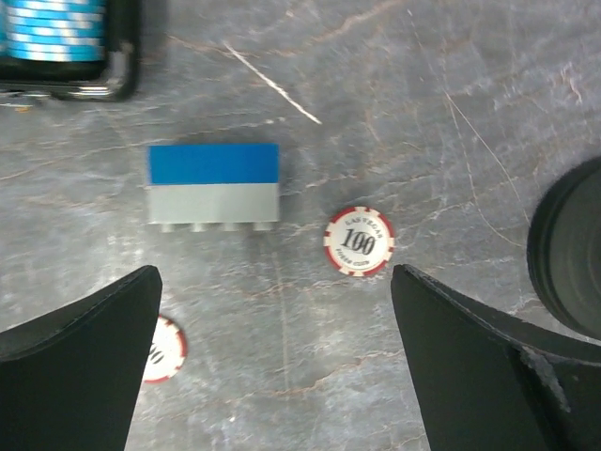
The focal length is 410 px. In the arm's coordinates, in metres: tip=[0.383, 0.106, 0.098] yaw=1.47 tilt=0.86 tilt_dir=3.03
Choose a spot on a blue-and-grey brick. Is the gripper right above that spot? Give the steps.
Blue-and-grey brick: pixel (212, 186)
Where the gripper would land: (275, 253)
Error right in the image: about -0.032 m
Error up in the image: about 0.036 m
Image right, in the arm's axes = (cos(yaw), sin(yaw)) = (cos(1.47), sin(1.47)) = (0.101, 0.995)
Image up, in the arm's axes = (-sin(yaw), cos(yaw)) = (-0.995, 0.101)
Move = error right * image right + error up * image up = -0.032 * (0.101, 0.995) + 0.036 * (-0.995, 0.101) = (-0.039, -0.028) m
Goal = tip + move = (0.383, 0.106) + (-0.039, -0.028) = (0.344, 0.078) m
Length of the move = sqrt((-0.039)^2 + (-0.028)^2) = 0.048 m
Lined up (within 0.02 m)? 0.048 >= 0.02, so no
